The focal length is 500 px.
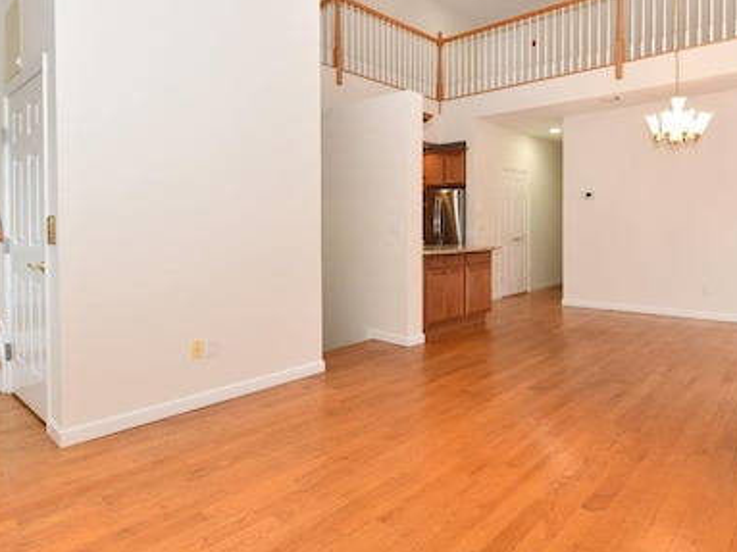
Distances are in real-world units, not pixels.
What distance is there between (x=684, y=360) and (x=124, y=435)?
4.42m

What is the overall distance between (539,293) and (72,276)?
24.5 ft

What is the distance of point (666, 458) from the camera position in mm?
2570

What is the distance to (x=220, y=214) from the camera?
3.39 metres

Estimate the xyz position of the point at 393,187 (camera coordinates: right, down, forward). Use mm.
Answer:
(266, -903, 4920)

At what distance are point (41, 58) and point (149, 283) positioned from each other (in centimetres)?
141

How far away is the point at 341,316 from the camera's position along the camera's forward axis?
5.67 m

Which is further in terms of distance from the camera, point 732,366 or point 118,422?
point 732,366

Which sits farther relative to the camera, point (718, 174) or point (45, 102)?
point (718, 174)

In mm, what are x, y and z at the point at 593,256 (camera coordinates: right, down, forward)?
(3279, -301, 7033)

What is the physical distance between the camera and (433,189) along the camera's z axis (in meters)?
8.05

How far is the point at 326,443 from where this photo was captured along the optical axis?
9.40 feet

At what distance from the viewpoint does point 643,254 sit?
6574 mm

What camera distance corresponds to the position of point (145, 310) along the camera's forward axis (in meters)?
3.11

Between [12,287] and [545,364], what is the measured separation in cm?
413

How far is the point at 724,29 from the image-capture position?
5.08 metres

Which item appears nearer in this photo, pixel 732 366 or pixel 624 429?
pixel 624 429

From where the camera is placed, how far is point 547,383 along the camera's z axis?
380 centimetres

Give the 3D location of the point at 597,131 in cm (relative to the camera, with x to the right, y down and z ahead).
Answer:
(328, -208, 680)

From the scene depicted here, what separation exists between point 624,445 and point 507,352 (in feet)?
6.58

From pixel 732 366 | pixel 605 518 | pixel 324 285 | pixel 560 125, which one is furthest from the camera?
pixel 560 125

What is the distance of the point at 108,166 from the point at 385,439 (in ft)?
7.28

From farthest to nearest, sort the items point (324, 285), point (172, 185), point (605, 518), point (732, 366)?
1. point (324, 285)
2. point (732, 366)
3. point (172, 185)
4. point (605, 518)
